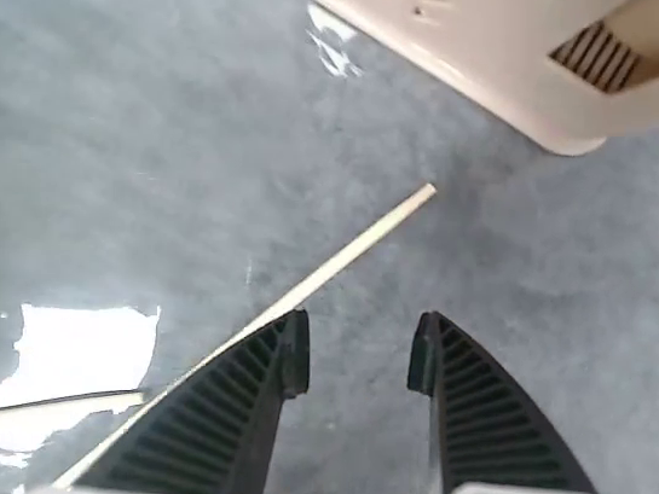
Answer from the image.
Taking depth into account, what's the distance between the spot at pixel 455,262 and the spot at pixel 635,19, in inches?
4.5 inches
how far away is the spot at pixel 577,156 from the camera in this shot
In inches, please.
8.6 inches
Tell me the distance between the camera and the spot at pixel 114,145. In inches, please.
8.4 inches
